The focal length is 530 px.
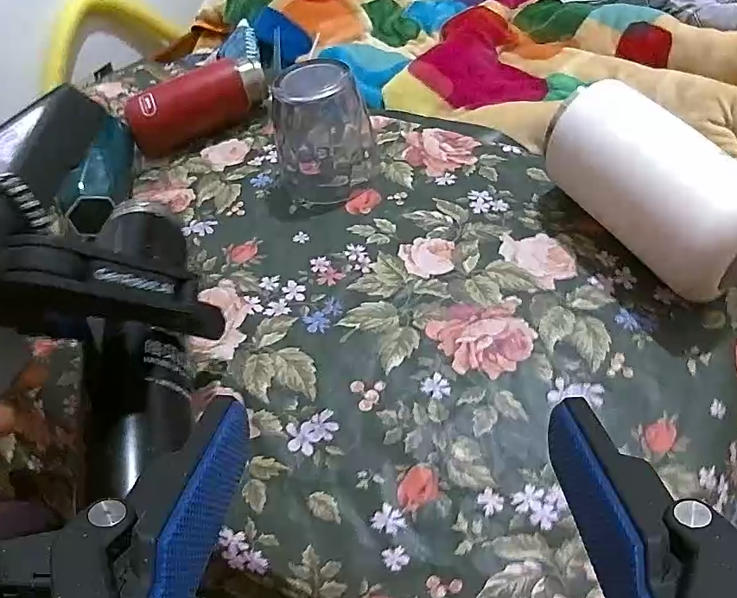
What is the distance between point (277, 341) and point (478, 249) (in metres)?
0.132

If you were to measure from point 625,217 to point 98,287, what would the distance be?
10.37 inches

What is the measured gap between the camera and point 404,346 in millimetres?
288

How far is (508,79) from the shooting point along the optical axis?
61.0cm

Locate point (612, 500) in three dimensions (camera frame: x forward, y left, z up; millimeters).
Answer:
(79, -40, -34)

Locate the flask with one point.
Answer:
(155, 385)

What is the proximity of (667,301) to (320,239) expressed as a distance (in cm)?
22.1

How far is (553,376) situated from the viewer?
264 millimetres

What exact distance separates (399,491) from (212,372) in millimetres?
125

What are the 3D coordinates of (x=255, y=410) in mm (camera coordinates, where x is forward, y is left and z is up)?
(275, 60, -59)

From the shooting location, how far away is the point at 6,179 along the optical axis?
0.158 m

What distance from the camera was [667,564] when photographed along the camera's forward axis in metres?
0.064

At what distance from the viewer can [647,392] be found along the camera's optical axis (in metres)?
0.248

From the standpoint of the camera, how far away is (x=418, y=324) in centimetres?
29.5

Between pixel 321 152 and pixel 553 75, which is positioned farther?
pixel 553 75

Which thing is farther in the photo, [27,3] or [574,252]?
[27,3]

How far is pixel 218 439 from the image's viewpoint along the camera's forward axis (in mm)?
106

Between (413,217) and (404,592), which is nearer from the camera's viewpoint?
(404,592)
